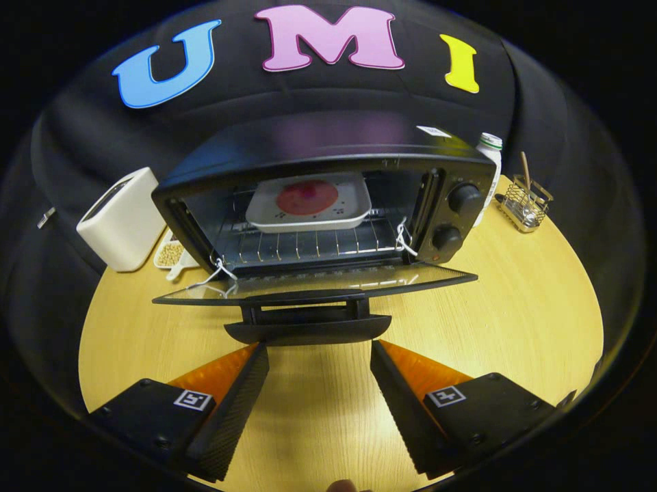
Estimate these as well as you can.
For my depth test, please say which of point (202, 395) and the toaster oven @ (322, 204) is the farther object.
The toaster oven @ (322, 204)

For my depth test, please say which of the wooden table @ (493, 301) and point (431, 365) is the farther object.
The wooden table @ (493, 301)

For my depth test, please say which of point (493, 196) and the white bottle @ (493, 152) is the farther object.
Point (493, 196)

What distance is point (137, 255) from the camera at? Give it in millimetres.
333 millimetres

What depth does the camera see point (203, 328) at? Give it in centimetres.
24.4 centimetres

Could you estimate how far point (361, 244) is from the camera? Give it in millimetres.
266 millimetres

